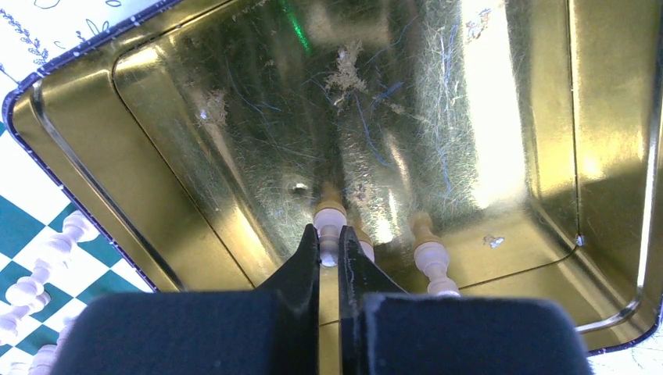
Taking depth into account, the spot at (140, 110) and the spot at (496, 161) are fifteen centimetres apart.
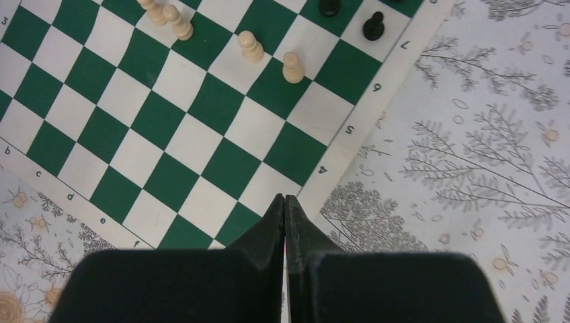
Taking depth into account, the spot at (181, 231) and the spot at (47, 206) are thirteen centimetres apart.
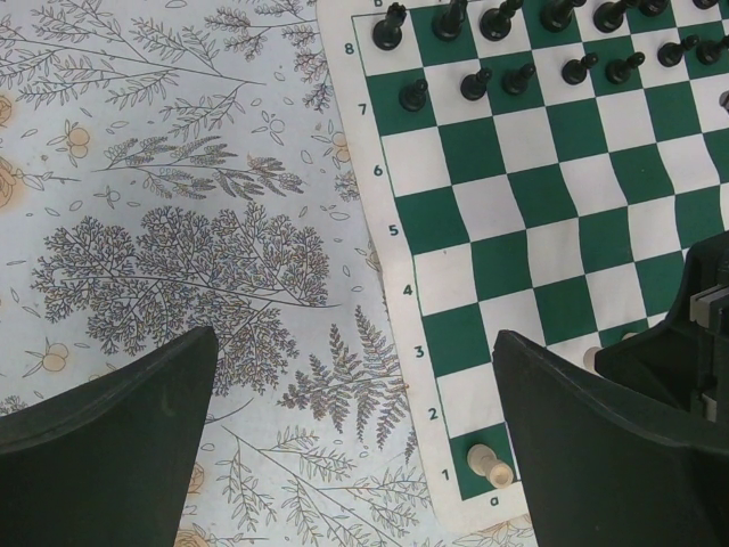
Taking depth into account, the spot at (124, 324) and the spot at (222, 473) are ten centimetres apart.
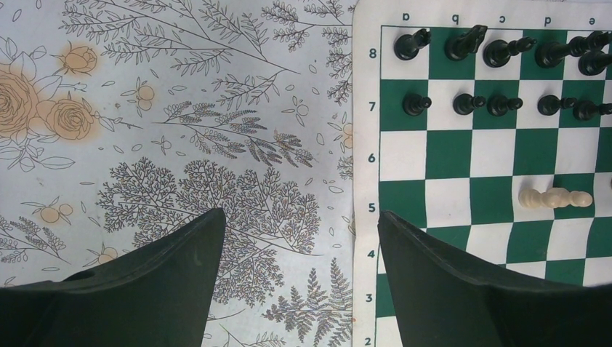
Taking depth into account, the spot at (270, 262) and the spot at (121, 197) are eleven centimetres apart.
